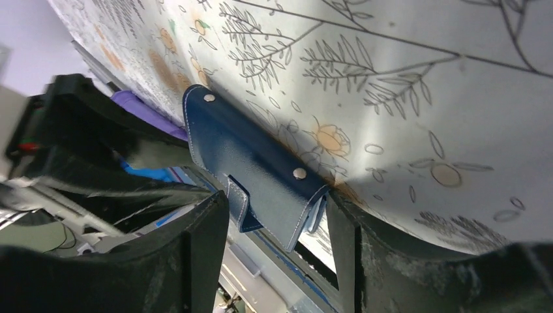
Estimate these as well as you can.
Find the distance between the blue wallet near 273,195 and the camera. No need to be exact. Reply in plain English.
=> I'd say 6 inches.
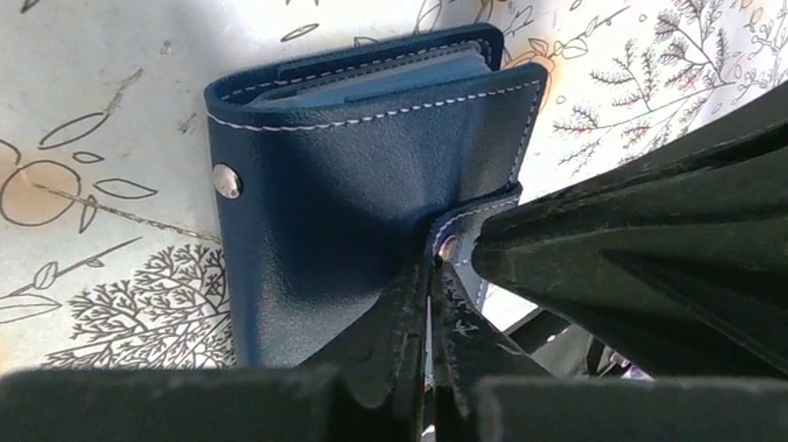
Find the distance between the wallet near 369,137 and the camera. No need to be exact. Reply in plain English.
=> I'd say 4 inches.
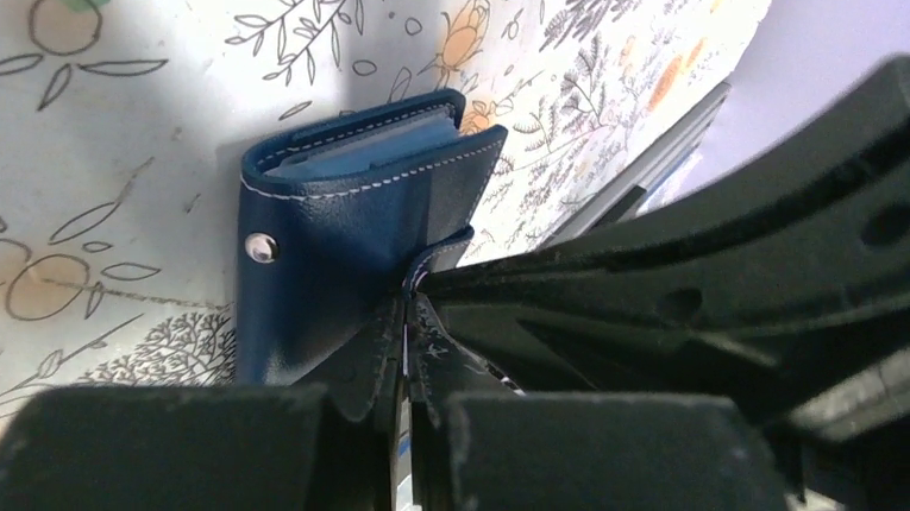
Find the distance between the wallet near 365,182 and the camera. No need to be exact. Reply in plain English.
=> I'd say 4 inches.
